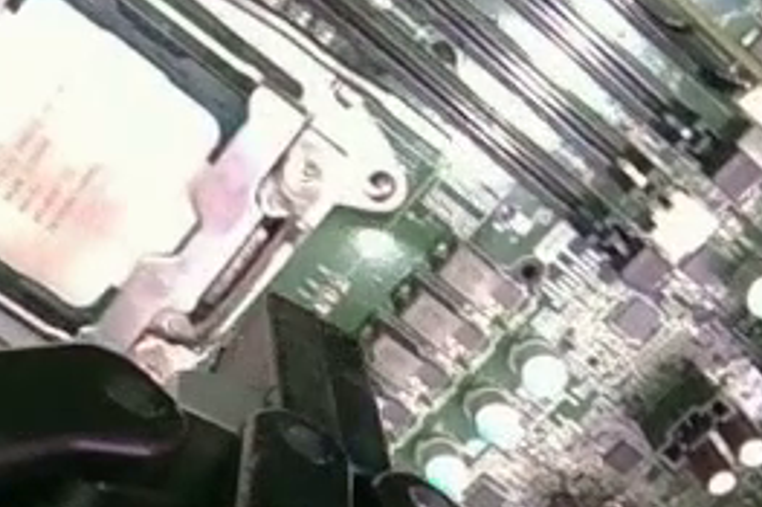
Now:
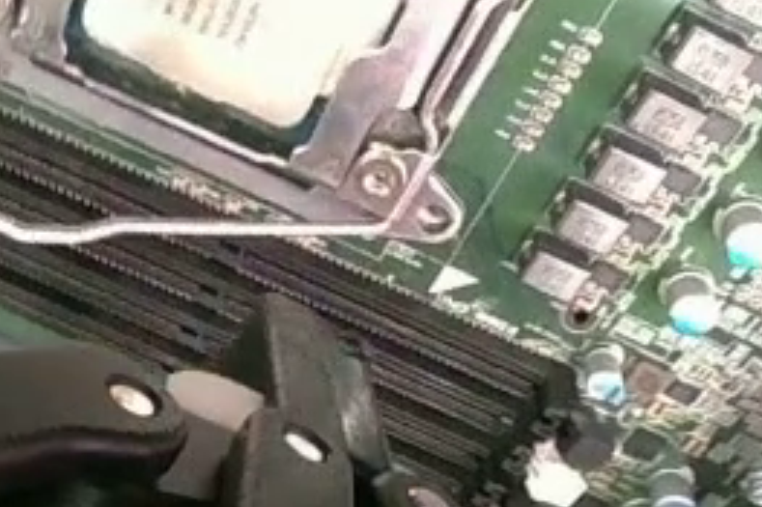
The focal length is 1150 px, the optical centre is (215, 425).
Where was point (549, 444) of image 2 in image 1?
out of view
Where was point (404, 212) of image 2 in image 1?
hidden
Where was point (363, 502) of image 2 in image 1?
on the gripper
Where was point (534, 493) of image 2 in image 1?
out of view
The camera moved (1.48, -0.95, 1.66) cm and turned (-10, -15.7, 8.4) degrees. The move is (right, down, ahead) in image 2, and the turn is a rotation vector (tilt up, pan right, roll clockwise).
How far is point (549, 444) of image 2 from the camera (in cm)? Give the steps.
In image 1: out of view, so can't triangulate
Depth: about 21.0 cm
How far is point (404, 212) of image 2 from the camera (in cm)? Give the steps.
In image 1: hidden, so can't triangulate
Depth: about 19.8 cm
